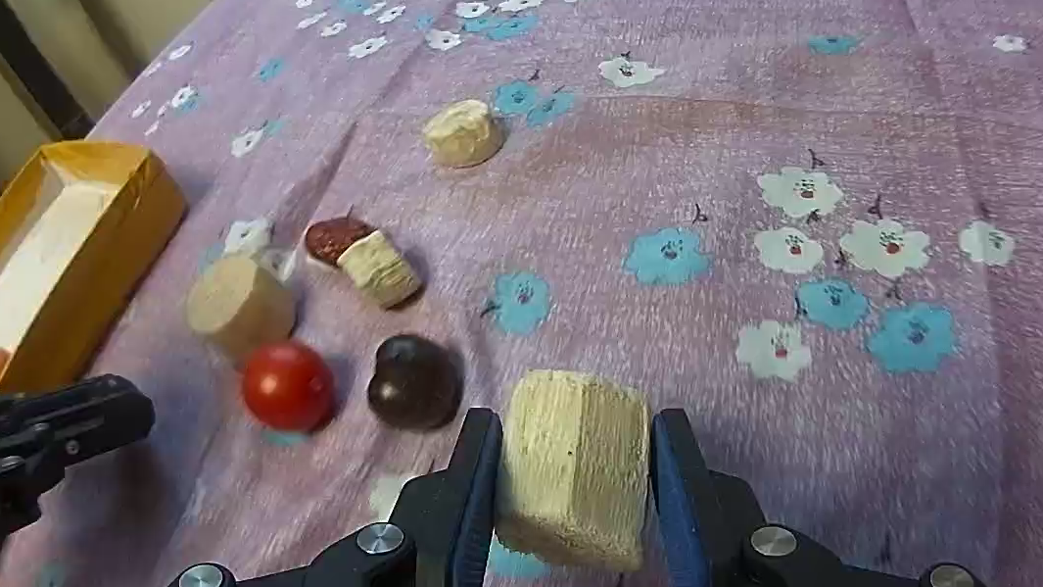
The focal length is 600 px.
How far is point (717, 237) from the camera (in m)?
0.180
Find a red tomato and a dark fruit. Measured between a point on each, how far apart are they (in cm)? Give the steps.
Red tomato: pixel (288, 387), depth ~ 16.2 cm
Dark fruit: pixel (413, 392), depth ~ 15.5 cm
Difference in the image plane ~ 4.1 cm
Depth difference = 16.2 - 15.5 = 0.7 cm
Straight-line distance = sqrt(difference in the image plane**2 + depth difference**2) = sqrt(4.1**2 + 0.7**2) = 4.2 cm
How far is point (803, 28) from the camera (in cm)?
24.0
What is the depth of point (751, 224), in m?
0.181
